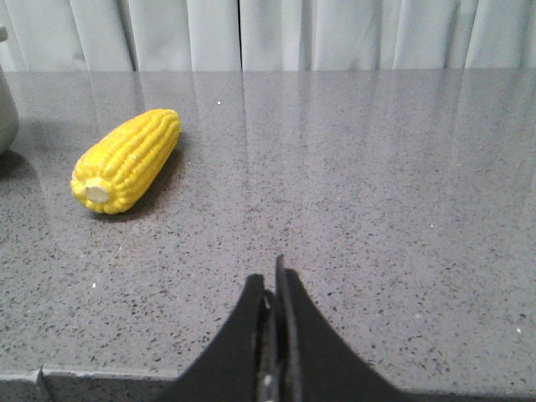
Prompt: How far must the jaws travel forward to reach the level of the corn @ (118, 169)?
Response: 17.8 centimeters

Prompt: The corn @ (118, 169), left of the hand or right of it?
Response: left

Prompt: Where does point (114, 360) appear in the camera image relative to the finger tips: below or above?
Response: below

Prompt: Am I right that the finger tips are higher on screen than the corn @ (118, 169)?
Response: no

